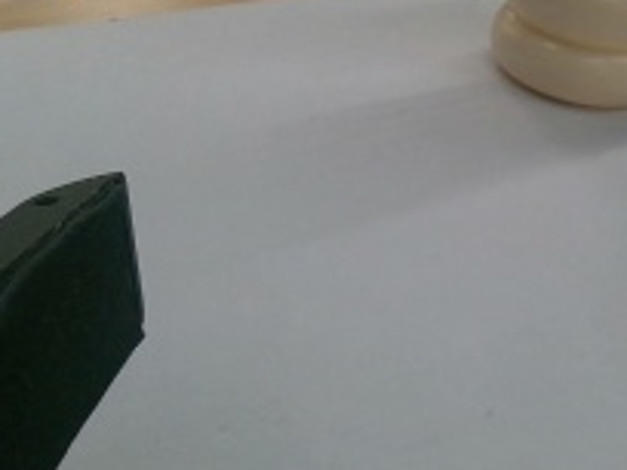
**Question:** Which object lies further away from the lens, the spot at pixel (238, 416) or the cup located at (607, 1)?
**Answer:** the cup located at (607, 1)

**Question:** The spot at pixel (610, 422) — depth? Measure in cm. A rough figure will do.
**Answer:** 19 centimeters

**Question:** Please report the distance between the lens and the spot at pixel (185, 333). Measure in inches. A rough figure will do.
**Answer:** 8 inches

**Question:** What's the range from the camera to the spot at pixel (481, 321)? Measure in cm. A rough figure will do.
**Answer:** 22 centimeters

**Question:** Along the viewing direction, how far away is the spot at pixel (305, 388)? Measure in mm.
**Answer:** 199 millimeters

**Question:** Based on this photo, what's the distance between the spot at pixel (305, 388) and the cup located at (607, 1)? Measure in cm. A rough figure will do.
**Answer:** 23 centimeters

